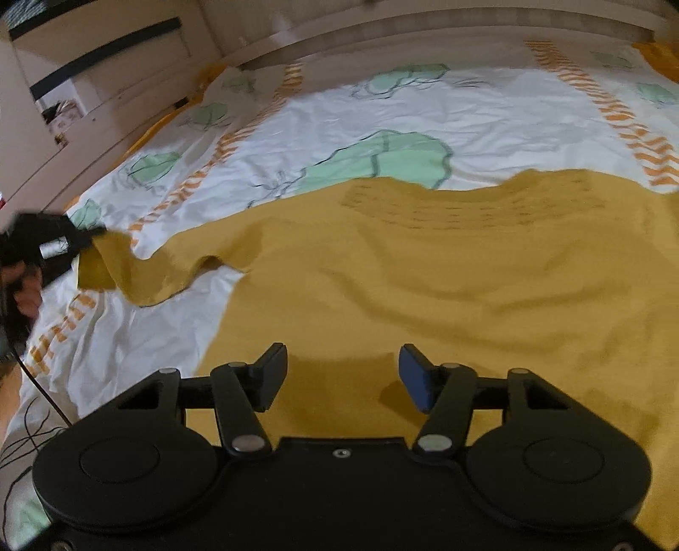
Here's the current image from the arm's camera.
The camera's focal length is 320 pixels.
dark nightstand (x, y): Not in this picture
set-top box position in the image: Not in frame
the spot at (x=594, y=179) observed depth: 24 centimetres
